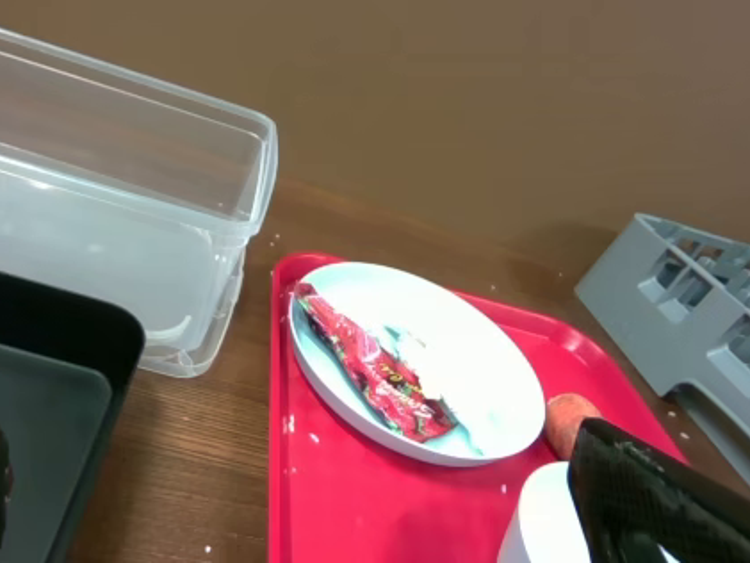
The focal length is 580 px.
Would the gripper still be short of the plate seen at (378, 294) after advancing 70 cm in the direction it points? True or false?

false

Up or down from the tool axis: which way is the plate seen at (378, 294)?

down

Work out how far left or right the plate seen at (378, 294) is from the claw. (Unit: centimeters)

right 6.6 cm

